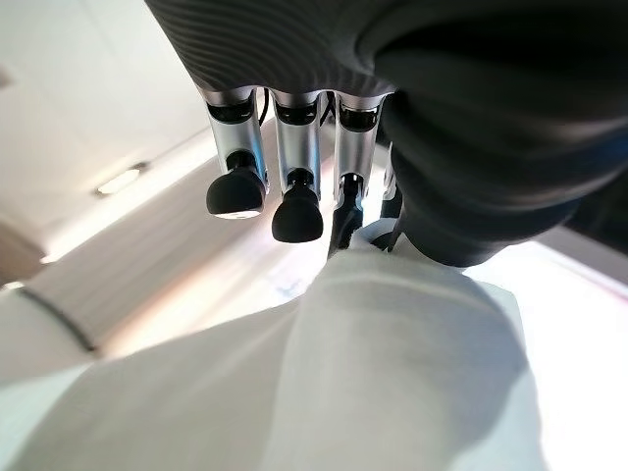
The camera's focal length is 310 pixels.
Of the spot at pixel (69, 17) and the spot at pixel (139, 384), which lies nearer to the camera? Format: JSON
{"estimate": "spot at pixel (139, 384)"}

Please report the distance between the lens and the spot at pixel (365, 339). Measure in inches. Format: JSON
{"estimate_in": 5.2}

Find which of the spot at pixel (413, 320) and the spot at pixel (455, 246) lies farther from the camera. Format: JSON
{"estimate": "spot at pixel (413, 320)"}

